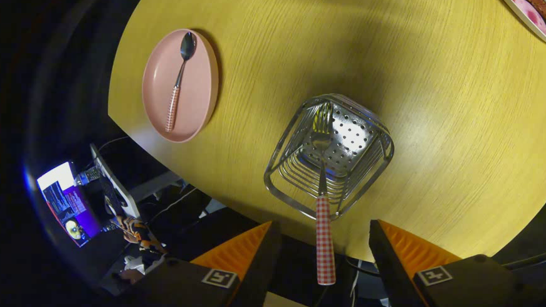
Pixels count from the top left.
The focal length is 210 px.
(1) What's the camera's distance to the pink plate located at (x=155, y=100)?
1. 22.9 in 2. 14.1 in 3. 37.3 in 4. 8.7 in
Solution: 2
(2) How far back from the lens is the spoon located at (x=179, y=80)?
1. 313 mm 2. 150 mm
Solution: 1
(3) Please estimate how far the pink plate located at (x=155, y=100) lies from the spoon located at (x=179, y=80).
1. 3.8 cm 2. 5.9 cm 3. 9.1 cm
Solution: 3
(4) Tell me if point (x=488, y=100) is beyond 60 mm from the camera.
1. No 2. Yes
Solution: 2
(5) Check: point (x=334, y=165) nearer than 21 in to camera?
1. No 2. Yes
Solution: 2
